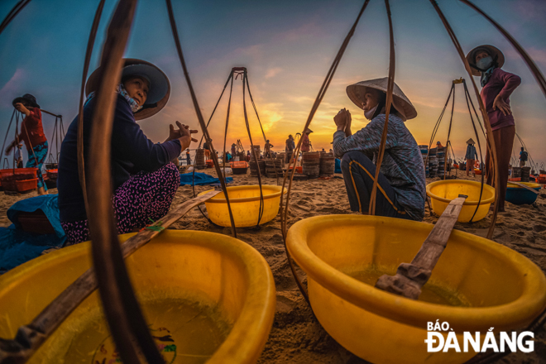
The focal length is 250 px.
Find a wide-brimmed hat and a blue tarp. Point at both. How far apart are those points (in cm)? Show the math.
Wide-brimmed hat: at (147, 74), depth ~ 141.8 cm
Blue tarp: at (201, 179), depth ~ 359.6 cm
Offset across the image ~ 66.0 cm
Depth offset = 359.6 - 141.8 = 217.8 cm
Distance = sqrt(offset across the image**2 + depth offset**2) = sqrt(66.0**2 + 217.8**2) = 227.6 cm
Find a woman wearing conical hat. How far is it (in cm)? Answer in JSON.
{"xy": [128, 154], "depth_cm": 115.9}
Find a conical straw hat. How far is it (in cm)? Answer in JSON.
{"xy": [382, 86], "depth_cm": 142.0}
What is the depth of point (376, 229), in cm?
106.6
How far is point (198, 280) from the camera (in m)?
0.933
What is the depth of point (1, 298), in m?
0.691
